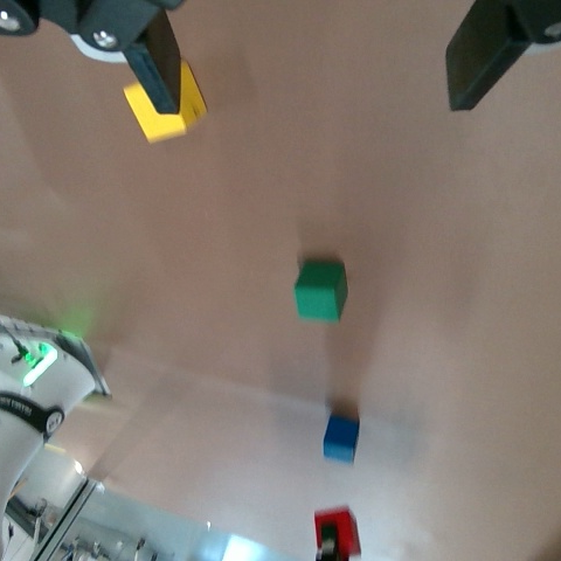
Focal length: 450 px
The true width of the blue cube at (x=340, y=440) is 5.3 cm.
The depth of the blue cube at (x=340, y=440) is 71.3 cm.
